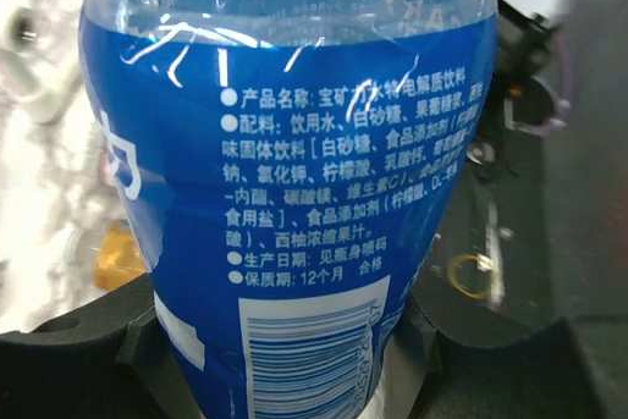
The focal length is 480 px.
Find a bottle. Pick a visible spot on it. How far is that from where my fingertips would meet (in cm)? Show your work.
Where the fingertips would meet: at (297, 236), depth ≈ 14.9 cm
Bottle: at (288, 32), depth ≈ 5.4 cm
Ahead = object depth - fingertip depth = 5.4 - 14.9 = -9.5 cm
Right of the fingertips ≈ 0.3 cm
Down from the fingertips ≈ -3.5 cm
Distance = sqrt(ahead^2 + right^2 + down^2) = sqrt((-9.5)^2 + 0.3^2 + (-3.5)^2) = 10.1 cm
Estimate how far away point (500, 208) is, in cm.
52.1
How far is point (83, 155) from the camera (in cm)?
50.3
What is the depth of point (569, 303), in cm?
47.6
